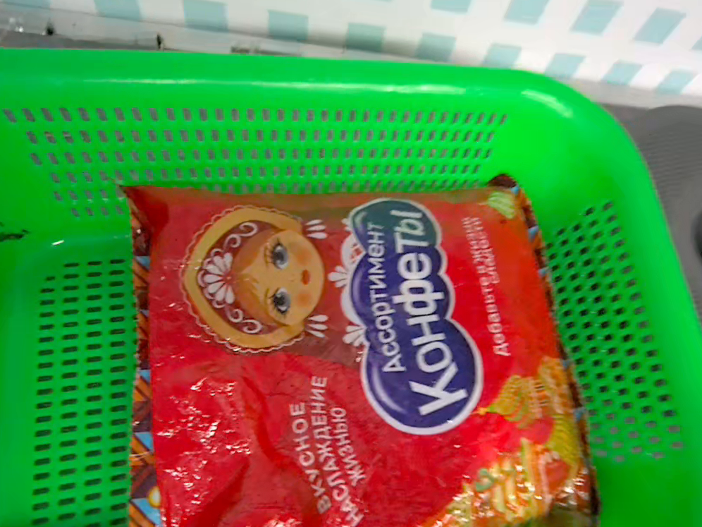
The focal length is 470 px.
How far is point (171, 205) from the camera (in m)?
0.244
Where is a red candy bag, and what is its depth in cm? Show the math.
Position in the image: (370, 441)
Endpoints: (153, 421), (575, 407)
Apparent size = sqrt((575 - 153)^2 + (421 - 407)^2) = 422 px
Physical size: about 21.8 cm
Distance = focal length * physical size / apparent size = 470 * 21.8 / 422 = 24.3 cm
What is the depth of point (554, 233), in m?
0.303
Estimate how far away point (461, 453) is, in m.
0.232
